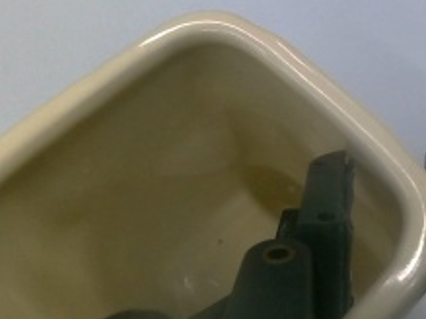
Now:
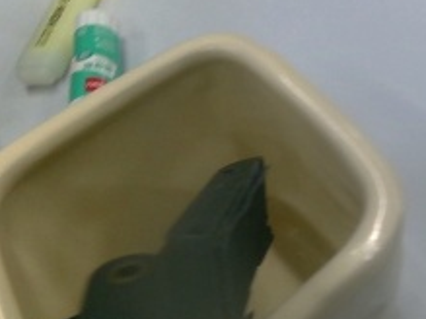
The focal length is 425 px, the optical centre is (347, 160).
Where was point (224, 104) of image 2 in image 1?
moved
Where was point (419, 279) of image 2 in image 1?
hidden
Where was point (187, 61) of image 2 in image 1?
moved
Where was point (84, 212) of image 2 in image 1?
moved
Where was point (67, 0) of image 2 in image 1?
out of view
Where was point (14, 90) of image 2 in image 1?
out of view
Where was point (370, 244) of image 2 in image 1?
moved
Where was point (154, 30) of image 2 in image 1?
out of view
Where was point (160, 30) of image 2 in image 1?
out of view
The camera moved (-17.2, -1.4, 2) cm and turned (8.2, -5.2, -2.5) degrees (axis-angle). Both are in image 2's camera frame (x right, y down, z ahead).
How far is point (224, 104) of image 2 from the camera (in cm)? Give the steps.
Match in image 1: it moved, so can't triangulate
Depth: about 12.8 cm
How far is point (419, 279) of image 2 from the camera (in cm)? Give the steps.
Match in image 1: hidden, so can't triangulate
Depth: about 18.2 cm
